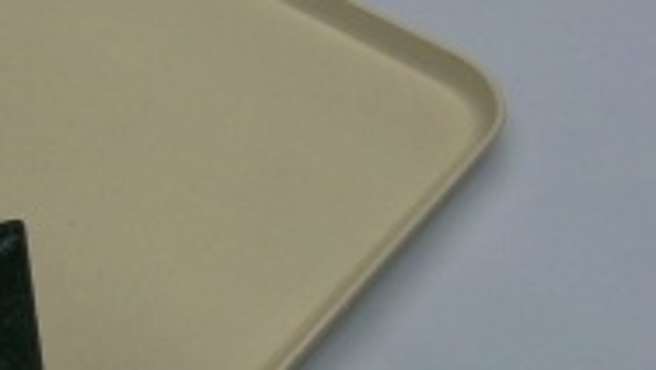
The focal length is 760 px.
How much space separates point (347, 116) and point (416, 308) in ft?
0.28

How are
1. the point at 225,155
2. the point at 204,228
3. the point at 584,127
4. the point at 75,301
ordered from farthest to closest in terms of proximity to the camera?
1. the point at 584,127
2. the point at 225,155
3. the point at 204,228
4. the point at 75,301

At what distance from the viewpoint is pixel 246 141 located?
265mm

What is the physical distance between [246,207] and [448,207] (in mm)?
68

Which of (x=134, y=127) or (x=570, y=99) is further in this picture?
(x=570, y=99)

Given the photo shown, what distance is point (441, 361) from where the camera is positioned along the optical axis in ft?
0.70

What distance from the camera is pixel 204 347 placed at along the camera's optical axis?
207mm

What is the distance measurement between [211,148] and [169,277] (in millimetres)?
56

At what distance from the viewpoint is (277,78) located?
0.952 feet

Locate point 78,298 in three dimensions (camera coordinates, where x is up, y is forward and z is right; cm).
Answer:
(-3.2, 21.4, -7.0)

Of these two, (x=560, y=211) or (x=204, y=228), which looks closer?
(x=204, y=228)

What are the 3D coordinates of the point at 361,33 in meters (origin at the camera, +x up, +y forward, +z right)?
(0.061, 0.308, 0.013)

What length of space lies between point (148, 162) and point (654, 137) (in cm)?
19.1

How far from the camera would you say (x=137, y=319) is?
0.691 ft

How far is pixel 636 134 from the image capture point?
0.29 metres

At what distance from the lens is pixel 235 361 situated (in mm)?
204

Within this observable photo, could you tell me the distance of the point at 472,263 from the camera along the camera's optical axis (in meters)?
0.24

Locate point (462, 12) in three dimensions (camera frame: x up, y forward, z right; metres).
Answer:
(0.077, 0.340, 0.060)

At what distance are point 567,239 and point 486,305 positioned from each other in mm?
43

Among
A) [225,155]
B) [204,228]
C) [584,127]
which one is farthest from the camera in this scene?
[584,127]

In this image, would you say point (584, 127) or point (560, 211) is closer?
point (560, 211)

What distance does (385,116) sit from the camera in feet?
0.92

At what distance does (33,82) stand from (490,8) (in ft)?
0.65
